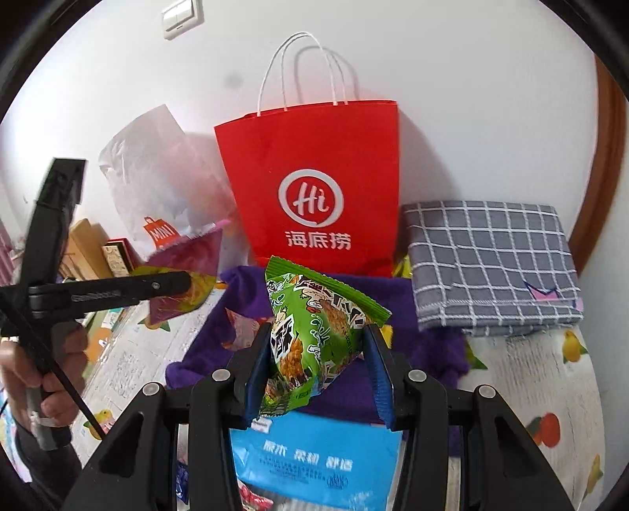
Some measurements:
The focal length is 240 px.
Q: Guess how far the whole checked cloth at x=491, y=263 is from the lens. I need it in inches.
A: 12.1 inches
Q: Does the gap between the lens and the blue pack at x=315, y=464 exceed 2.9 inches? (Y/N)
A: Y
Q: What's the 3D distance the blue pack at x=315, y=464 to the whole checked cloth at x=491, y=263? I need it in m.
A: 0.354 meters
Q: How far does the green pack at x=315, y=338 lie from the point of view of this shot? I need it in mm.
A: 89 millimeters
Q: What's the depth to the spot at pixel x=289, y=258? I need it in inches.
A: 15.1 inches
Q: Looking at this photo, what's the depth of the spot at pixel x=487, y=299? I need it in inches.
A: 10.5 inches
